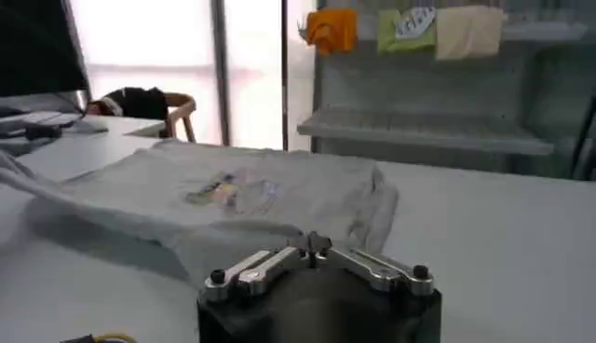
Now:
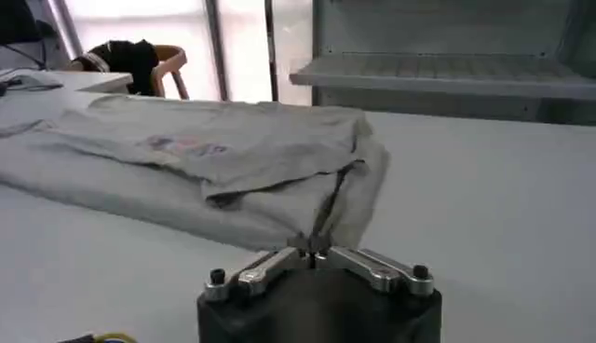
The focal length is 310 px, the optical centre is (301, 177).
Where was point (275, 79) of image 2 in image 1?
[286, 128]
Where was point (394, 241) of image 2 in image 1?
[415, 246]
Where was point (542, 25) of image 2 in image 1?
[501, 95]
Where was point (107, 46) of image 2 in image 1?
[122, 92]
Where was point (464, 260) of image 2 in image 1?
[459, 256]
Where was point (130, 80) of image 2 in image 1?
[163, 126]
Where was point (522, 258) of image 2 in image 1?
[493, 255]
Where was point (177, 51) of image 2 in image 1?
[187, 99]
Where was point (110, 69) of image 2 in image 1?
[123, 113]
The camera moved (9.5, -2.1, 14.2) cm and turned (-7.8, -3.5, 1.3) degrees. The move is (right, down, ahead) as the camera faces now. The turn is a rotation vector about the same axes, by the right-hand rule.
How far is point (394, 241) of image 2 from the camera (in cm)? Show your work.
Match in image 1: (415, 246)
Lens distortion: small
Without the rotation = (415, 246) rotated by (7.8, 3.5, -1.3) degrees = (436, 201)
Shift in x = 436 - 394 = 42 px
Pixels from centre = 436 - 301 = 135 px
Depth = (focal length · move right - pixels from centre · move ahead) / shift = (310 · 9.5 - 135 · 14.2) / 42 = (2945 - 1917) / 42 = 1028 / 42 = 24.5 cm
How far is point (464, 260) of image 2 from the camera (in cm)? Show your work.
Match in image 1: (459, 256)
Lens distortion: small
Without the rotation = (459, 256) rotated by (7.8, 3.5, -1.3) degrees = (481, 210)
Shift in y = 210 - 260 = -50 px
Pixels from centre = 210 - 177 = 33 px
Depth = (focal length · move down - pixels from centre · move ahead) / shift = (310 · (-2.1) - 33 · 14.2) / (-50) = (-651 - 468.6) / (-50) = -1119.6 / (-50) = 22.4 cm
